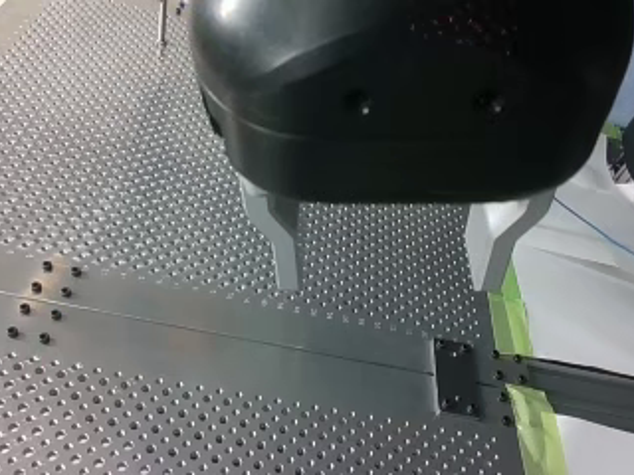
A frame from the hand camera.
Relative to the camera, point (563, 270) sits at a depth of 87.9cm.
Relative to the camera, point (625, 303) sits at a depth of 86.6cm.
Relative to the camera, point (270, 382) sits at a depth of 63.3cm.
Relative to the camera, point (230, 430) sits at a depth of 58.7cm.
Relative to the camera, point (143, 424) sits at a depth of 57.2cm.
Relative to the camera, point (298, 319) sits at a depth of 69.9cm.
